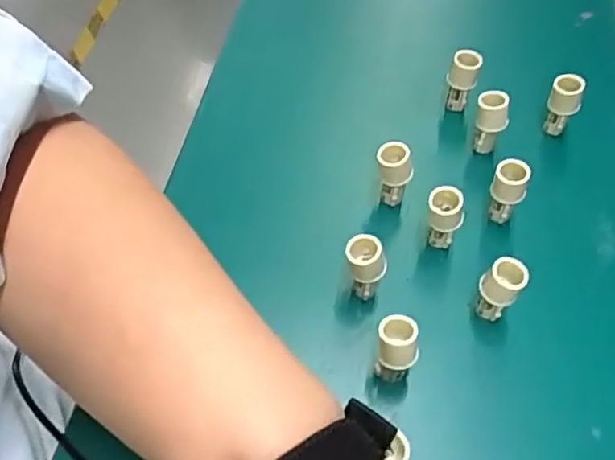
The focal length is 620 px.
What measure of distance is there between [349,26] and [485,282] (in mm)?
984

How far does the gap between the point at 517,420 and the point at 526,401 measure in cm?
1.1

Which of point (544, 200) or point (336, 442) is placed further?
point (544, 200)

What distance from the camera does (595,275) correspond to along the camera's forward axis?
0.35 m

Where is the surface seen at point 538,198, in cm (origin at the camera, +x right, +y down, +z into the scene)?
(15.3, -2.1, 40.6)

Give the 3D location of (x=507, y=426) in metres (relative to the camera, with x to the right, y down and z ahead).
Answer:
(0.104, 0.102, 0.319)

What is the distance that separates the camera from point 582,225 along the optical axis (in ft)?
1.24

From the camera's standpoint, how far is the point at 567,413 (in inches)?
12.48

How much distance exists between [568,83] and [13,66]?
12.74 inches

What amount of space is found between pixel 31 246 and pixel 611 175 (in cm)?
35.2

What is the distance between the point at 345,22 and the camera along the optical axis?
123.3 centimetres

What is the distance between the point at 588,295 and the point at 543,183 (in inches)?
3.91

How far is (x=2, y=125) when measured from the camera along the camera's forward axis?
214 millimetres

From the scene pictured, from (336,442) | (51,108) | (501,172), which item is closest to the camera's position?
(336,442)

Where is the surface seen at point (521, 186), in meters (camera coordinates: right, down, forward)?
(0.123, -0.025, 0.353)

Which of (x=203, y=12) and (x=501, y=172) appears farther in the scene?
(x=203, y=12)

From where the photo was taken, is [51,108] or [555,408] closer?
[51,108]

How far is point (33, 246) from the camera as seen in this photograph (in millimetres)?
233

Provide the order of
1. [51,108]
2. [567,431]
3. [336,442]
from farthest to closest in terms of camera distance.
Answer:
[567,431]
[51,108]
[336,442]

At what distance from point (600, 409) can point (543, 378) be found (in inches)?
1.19

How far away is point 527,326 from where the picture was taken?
34.2 cm

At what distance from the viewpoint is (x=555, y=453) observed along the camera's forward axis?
1.017ft

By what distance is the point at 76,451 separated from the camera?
29.5cm
